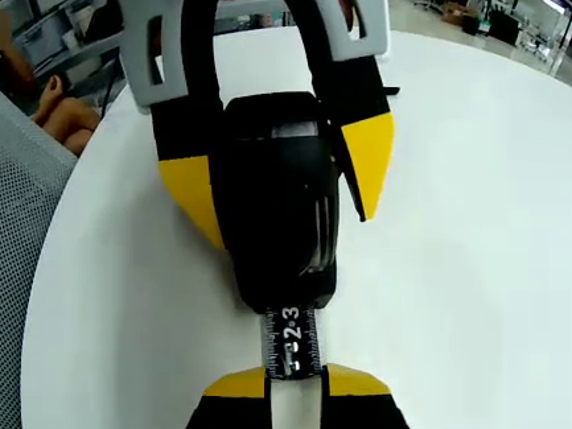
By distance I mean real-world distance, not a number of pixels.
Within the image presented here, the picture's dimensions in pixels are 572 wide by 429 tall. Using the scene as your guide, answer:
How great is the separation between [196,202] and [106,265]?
10.7cm

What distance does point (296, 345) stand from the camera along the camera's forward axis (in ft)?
0.38

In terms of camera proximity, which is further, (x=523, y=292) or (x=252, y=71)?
(x=252, y=71)

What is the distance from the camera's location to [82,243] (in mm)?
170

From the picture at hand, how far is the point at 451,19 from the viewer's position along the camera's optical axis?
2784mm

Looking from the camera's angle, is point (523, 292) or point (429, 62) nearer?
point (523, 292)

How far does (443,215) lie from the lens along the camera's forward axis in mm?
167

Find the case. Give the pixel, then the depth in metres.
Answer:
(276, 202), 0.093 metres

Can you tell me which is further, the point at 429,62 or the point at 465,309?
the point at 429,62

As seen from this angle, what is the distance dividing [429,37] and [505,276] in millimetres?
462

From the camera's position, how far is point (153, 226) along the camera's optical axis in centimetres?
17.4

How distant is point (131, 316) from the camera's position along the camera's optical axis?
0.456 ft

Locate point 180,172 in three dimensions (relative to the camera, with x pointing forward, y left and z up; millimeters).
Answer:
(102, 41, 17)

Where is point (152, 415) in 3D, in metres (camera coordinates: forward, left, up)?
(0.106, 0.073, -0.103)

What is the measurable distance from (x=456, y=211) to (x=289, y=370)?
149 millimetres

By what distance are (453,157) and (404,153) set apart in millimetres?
46

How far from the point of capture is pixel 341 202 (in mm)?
177

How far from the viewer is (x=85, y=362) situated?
0.12m
